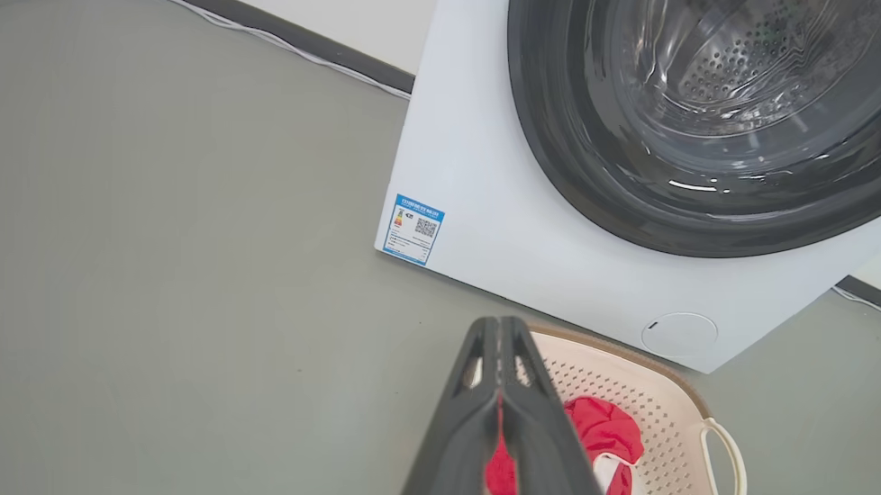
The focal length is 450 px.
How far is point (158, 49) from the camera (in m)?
0.85
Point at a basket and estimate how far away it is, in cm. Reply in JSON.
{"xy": [600, 370], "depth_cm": 55.4}
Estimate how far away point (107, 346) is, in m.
0.47
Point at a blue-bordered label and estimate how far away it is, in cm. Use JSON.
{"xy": [416, 220], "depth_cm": 61.0}
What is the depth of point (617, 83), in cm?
46.4
